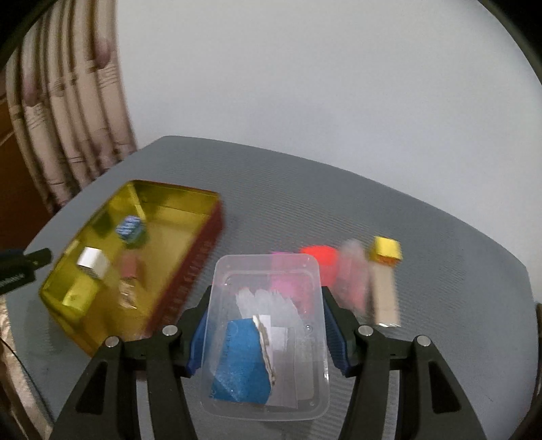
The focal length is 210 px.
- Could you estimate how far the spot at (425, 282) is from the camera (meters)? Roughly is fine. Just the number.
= 0.22
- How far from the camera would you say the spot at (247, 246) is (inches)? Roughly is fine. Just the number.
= 10
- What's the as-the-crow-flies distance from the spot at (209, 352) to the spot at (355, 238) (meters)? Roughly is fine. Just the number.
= 0.24
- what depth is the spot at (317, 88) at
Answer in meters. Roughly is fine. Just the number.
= 0.32
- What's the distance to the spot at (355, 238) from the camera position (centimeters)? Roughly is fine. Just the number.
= 27
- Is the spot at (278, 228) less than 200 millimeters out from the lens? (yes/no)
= no
